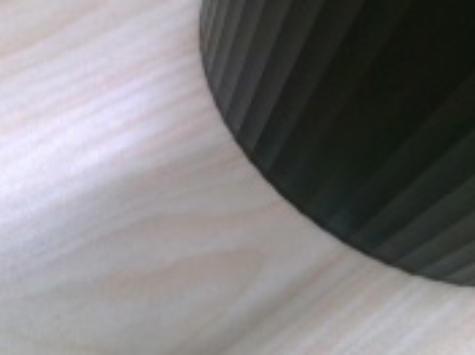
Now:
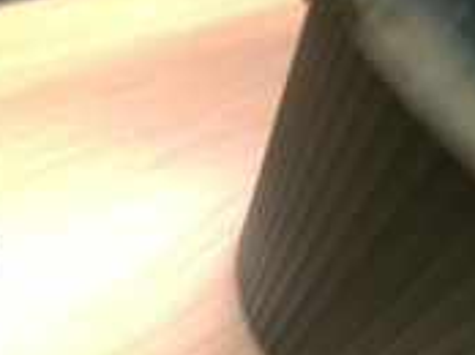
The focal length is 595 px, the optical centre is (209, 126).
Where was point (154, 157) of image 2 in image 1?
out of view
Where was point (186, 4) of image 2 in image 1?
out of view
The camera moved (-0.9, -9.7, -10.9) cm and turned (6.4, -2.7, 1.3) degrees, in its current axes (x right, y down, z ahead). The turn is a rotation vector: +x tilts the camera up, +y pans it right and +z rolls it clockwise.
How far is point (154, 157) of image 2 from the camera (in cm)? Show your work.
In image 1: out of view, so can't triangulate
Depth by eye: about 39.6 cm
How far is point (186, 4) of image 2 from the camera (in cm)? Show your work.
In image 1: out of view, so can't triangulate
Depth by eye: about 50.3 cm
